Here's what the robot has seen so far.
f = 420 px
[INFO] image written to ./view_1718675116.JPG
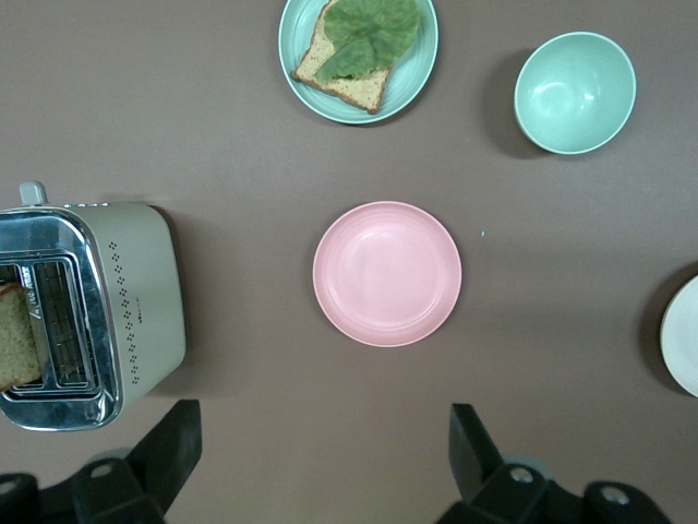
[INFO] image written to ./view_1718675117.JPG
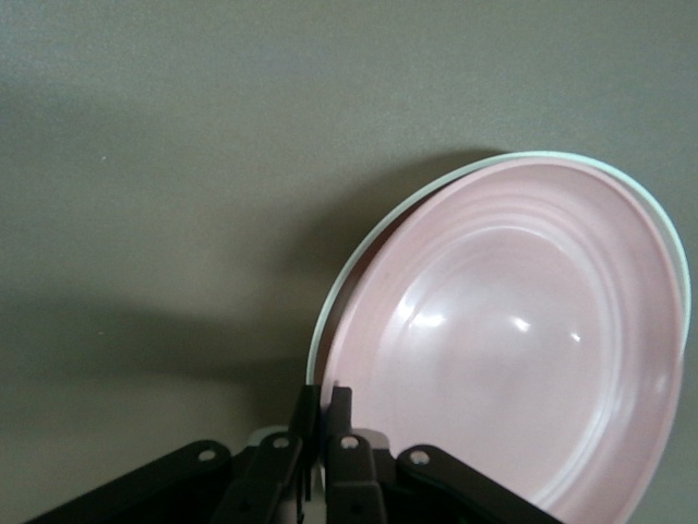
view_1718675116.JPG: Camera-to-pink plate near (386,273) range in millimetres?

Its depth is about 591 mm.

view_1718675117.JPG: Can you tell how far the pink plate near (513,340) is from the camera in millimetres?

Roughly 192 mm from the viewpoint.

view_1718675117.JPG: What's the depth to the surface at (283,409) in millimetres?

I'd estimate 204 mm.

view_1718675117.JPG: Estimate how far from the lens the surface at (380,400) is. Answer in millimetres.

About 174 mm.

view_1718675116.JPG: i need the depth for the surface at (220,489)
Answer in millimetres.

It's 671 mm away.

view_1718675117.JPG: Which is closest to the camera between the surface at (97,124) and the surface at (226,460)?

That would be the surface at (226,460).

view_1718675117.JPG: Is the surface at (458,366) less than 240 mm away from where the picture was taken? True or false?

True

